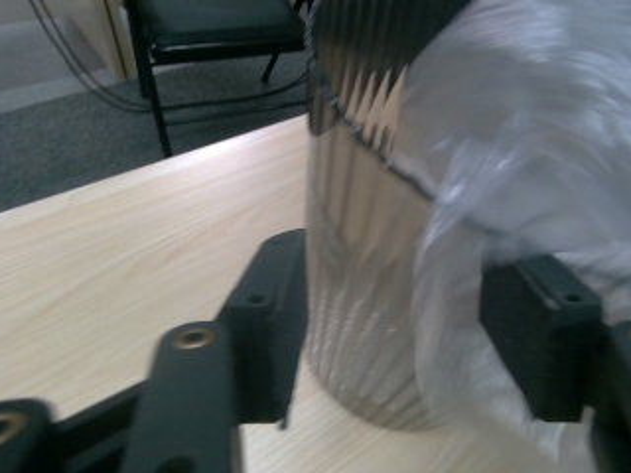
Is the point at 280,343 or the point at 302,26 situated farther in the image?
the point at 302,26

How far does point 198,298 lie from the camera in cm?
36.9

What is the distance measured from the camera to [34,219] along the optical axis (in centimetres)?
39.9

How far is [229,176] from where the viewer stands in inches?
17.92

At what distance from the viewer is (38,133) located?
1.374m

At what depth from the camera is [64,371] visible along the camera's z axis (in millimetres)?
325

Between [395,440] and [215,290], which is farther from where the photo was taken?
[215,290]

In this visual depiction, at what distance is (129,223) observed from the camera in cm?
40.7

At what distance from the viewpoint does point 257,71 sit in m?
1.689

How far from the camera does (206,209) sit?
0.425 m

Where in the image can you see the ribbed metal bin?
(361,257)

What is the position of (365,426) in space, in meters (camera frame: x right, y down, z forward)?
(0.038, 0.143, 0.319)

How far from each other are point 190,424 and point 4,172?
150.4cm

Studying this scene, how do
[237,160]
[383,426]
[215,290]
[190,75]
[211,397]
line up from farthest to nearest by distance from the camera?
[190,75] → [237,160] → [215,290] → [383,426] → [211,397]

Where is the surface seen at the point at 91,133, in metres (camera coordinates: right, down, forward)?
(-0.693, -0.323, 1.396)

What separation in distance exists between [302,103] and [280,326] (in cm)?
161.2

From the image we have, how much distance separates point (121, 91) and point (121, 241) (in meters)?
1.321
